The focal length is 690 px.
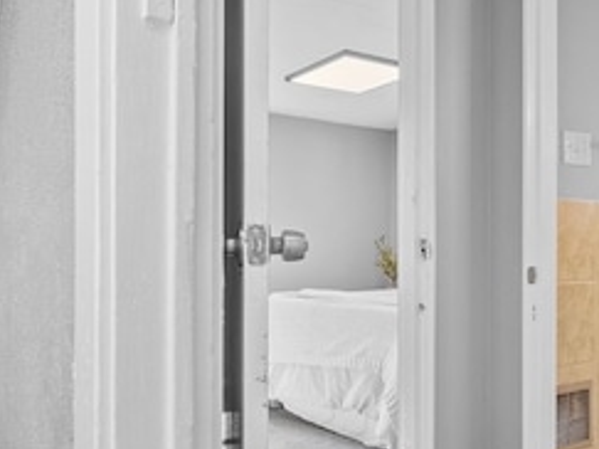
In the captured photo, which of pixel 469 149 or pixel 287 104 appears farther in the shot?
pixel 287 104

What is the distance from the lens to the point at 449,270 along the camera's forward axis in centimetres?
221

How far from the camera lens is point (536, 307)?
2206 millimetres

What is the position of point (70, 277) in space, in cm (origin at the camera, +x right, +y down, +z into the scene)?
(-21, 5, 62)

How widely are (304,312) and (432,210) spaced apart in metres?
1.81

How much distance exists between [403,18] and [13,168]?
167 centimetres

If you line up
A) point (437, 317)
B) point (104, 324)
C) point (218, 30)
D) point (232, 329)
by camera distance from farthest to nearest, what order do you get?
point (437, 317)
point (232, 329)
point (218, 30)
point (104, 324)

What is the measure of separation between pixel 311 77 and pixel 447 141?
246 centimetres

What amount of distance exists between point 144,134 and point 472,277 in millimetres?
1850

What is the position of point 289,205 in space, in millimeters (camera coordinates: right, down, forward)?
(-85, -146, 5885)

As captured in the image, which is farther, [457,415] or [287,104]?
[287,104]

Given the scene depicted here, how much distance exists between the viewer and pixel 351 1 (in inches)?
128

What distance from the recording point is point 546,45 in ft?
7.34

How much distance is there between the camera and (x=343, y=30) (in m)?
3.67

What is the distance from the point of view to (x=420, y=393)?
6.99 ft

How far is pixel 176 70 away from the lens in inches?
23.5

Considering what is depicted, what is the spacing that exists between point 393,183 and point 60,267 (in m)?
6.08

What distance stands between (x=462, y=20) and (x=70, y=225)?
1.92m

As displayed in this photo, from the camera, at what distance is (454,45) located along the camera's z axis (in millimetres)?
2250

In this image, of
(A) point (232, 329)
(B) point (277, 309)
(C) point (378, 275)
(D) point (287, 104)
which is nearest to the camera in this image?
(A) point (232, 329)

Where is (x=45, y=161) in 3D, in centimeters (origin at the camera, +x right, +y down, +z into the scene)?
(-26, -6, 71)

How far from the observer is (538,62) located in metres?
2.22
